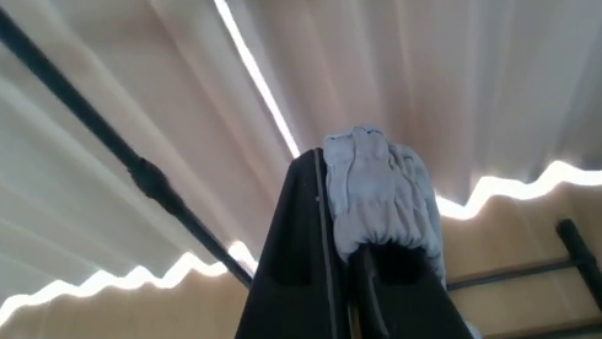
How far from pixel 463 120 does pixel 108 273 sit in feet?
4.02

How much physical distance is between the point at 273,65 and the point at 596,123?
0.77 meters

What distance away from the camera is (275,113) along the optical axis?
0.83 meters

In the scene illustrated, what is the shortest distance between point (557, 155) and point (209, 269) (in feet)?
3.75

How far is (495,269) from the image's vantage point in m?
1.12

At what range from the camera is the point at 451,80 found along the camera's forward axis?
0.79m

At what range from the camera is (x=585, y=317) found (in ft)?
3.25

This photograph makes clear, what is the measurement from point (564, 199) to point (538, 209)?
76mm

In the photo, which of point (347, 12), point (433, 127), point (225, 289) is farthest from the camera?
point (225, 289)

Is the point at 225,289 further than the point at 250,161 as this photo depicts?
Yes

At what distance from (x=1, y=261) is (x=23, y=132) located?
65.8 centimetres

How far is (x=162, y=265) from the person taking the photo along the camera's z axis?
1376mm

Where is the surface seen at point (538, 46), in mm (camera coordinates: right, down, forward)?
(434, -226, 737)

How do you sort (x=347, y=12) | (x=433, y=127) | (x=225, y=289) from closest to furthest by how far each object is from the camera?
(x=347, y=12) < (x=433, y=127) < (x=225, y=289)

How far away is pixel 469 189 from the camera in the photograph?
1.12 m

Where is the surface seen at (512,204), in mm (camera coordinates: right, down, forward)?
(632, 104, 1194)

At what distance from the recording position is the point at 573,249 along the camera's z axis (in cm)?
107.7

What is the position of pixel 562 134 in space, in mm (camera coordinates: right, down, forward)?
(624, -84, 960)

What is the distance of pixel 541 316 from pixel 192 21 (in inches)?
42.37

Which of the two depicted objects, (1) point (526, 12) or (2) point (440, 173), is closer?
(1) point (526, 12)

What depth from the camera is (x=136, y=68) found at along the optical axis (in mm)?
694

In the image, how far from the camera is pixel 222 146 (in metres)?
0.91

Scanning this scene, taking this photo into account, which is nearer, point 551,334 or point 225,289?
point 551,334
